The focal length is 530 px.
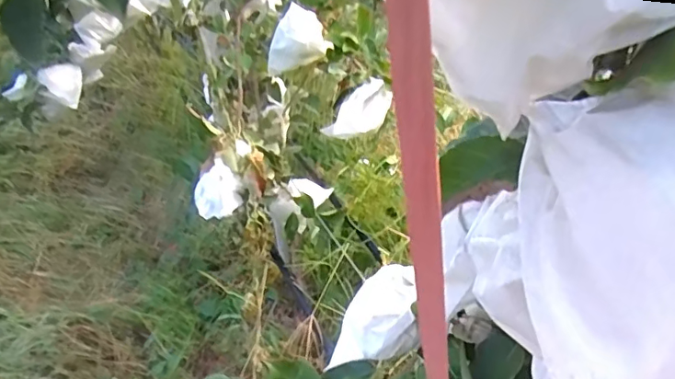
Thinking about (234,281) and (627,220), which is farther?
(234,281)

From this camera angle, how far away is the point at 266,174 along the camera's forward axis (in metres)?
0.982

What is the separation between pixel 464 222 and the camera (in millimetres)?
350

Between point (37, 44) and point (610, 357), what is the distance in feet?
5.347

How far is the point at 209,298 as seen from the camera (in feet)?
4.608

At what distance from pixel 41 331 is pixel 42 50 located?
2.606ft

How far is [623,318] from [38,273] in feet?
6.156

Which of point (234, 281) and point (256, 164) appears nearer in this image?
point (256, 164)

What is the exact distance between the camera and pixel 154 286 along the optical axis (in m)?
1.473

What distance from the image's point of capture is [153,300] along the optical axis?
1462 millimetres

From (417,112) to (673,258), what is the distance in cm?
13.3

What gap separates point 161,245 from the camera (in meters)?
1.718

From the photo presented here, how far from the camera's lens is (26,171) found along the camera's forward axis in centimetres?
212.9

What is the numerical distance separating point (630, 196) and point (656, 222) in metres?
0.013

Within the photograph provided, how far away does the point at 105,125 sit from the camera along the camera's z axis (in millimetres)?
2706

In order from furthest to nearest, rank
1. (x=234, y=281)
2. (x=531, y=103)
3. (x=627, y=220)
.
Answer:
(x=234, y=281)
(x=531, y=103)
(x=627, y=220)

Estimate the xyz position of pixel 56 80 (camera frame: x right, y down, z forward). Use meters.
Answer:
(-0.837, -0.325, 1.547)

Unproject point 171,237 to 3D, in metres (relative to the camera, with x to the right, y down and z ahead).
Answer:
(-0.542, 0.158, 1.709)

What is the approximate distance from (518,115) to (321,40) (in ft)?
2.417

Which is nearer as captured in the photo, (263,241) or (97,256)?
(263,241)

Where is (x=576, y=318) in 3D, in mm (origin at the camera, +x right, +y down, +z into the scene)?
(98, 53, 219)

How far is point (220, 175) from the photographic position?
0.961 meters

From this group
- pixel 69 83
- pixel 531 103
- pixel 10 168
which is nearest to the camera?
pixel 531 103
